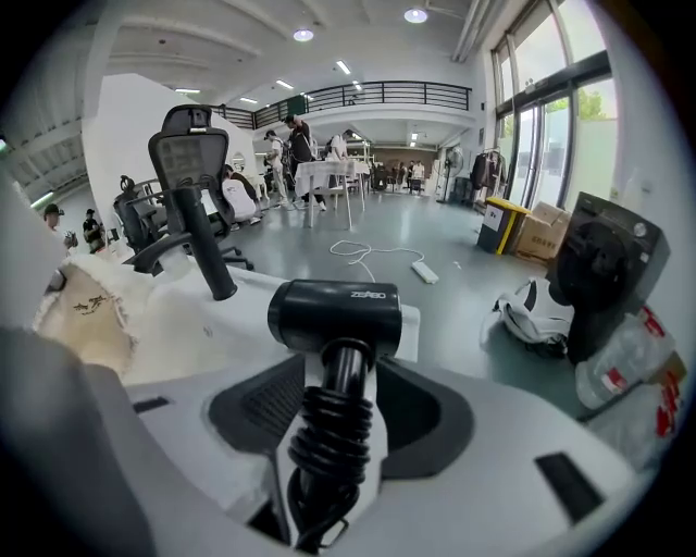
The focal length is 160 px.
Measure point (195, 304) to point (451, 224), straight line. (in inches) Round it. 110in or so.
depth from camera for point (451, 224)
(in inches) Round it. Around 82in.
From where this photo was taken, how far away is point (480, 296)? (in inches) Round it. Approximately 35in.
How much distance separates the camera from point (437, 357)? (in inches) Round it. Looks like 24in.
